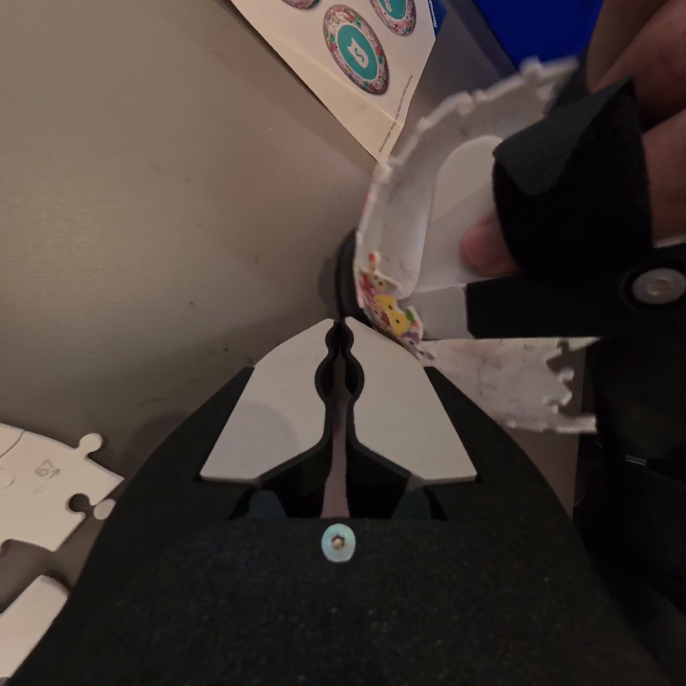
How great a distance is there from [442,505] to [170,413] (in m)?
0.097

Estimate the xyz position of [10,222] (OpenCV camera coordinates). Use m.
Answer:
(-0.098, -0.036, 0.085)

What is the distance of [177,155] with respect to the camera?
11.0 cm

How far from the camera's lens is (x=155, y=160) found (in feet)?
0.347

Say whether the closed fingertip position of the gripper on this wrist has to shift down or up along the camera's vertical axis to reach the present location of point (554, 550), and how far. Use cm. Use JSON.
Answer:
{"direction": "down", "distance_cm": 4.7}

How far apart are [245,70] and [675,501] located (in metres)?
0.471

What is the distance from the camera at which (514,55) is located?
0.254 metres

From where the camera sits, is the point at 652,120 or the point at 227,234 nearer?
the point at 652,120

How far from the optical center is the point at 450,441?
0.232ft

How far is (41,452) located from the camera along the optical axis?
0.280ft

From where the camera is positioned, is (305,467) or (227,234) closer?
(305,467)

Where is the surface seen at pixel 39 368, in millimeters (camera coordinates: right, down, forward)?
(-92, 8, 87)

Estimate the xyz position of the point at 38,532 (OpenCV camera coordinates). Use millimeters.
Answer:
(-90, 56, 84)

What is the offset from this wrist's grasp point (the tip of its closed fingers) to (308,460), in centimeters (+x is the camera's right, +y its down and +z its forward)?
(-0.7, 3.7, -7.6)

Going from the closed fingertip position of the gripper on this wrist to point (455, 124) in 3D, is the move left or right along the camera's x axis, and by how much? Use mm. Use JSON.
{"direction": "right", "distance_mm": 35}

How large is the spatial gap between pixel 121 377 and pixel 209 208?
0.236 ft

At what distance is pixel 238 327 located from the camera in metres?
0.121

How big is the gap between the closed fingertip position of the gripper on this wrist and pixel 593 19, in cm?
30.8

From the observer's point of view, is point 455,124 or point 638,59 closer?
point 638,59

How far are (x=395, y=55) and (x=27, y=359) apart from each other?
240 millimetres

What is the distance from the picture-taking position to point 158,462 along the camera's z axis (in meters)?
0.066

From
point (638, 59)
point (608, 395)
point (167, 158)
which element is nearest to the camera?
point (638, 59)

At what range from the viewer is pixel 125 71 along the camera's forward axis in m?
0.101

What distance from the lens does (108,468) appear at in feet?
0.315

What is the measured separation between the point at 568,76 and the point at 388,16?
170 mm

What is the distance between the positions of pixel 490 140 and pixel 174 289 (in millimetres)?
113

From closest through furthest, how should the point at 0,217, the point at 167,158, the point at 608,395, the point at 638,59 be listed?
the point at 638,59
the point at 0,217
the point at 167,158
the point at 608,395
